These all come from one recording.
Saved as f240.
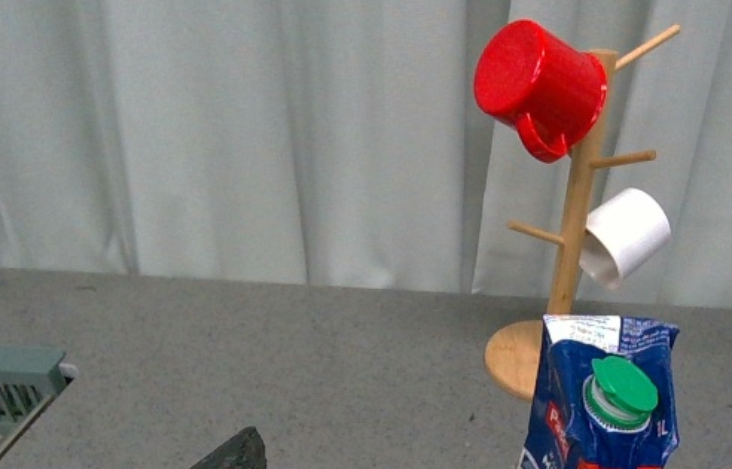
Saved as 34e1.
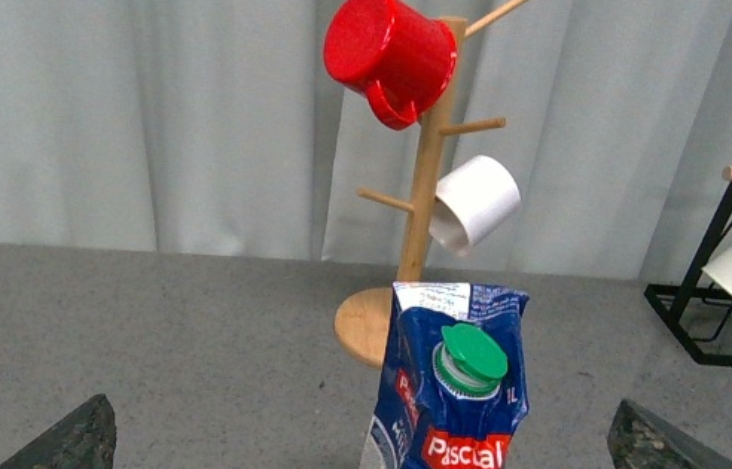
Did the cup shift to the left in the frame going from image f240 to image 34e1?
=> Yes
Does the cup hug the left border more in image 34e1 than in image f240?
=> Yes
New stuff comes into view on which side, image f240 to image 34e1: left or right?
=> Right
